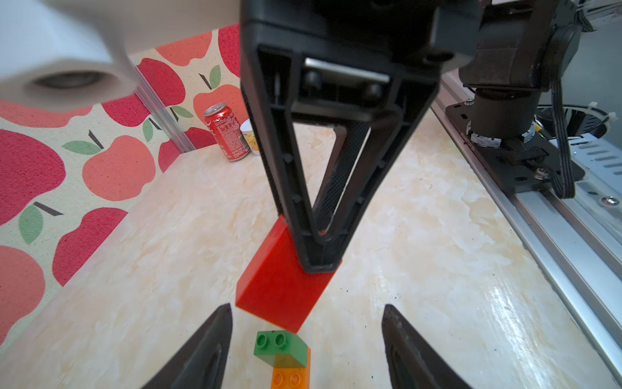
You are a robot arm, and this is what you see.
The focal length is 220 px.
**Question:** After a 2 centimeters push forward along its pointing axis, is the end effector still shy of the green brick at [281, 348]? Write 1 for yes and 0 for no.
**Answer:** 1

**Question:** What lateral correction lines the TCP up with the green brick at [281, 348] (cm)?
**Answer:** About 1.9 centimeters to the left, I think.

